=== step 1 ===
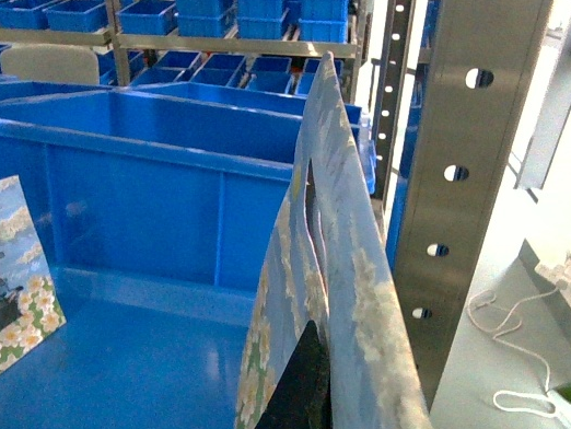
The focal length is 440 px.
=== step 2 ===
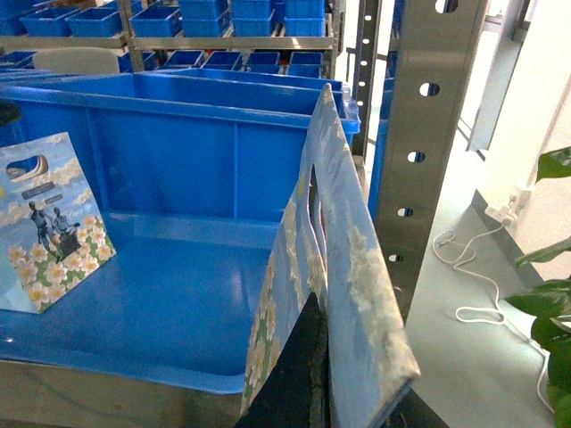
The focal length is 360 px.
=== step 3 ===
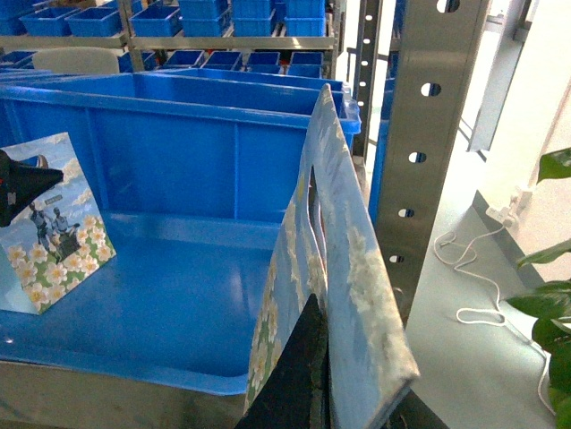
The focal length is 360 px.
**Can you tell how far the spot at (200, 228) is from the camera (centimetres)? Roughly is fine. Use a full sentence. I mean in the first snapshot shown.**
Measured from the camera, the spot at (200, 228) is 45 centimeters away.

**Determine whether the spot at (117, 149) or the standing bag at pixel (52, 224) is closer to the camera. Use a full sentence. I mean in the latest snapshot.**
Of the spot at (117, 149) and the standing bag at pixel (52, 224), the shallower in depth is the standing bag at pixel (52, 224).

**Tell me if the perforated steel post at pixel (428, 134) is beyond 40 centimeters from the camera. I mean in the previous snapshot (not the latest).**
No.

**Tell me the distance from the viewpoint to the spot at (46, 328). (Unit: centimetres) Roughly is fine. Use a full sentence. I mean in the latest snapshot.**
Measured from the camera, the spot at (46, 328) is 34 centimeters away.

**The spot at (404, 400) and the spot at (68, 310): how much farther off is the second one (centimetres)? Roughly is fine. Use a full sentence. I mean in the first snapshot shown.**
The distance from the camera to the spot at (68, 310) exceeds that to the spot at (404, 400) by 40 centimeters.

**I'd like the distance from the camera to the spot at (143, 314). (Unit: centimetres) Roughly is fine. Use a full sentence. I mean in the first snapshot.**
The z-distance from the camera to the spot at (143, 314) is 46 centimeters.

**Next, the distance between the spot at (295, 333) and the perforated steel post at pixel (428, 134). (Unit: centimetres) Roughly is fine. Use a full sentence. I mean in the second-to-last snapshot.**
distance from the spot at (295, 333) to the perforated steel post at pixel (428, 134) is roughly 22 centimeters

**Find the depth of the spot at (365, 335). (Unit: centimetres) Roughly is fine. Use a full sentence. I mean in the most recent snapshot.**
The range from the camera to the spot at (365, 335) is 6 centimeters.

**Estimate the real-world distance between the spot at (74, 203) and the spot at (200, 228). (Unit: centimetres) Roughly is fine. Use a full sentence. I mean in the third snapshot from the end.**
Taking depth into account, the spot at (74, 203) and the spot at (200, 228) are 14 centimeters apart.

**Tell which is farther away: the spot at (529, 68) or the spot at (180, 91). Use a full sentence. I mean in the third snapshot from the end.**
Checking the spot at (529, 68) against the spot at (180, 91), the farther from the camera turns out to be the spot at (180, 91).

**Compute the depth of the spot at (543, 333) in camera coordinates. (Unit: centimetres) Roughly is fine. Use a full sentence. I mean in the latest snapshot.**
Along the camera's viewing axis, the spot at (543, 333) is 101 centimeters out.

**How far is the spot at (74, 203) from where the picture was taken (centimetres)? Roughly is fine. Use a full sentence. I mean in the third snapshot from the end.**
The spot at (74, 203) appears at a camera distance of 47 centimeters.

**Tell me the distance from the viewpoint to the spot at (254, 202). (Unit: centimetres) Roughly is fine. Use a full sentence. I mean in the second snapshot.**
The camera sees the spot at (254, 202) at a depth of 47 centimeters.

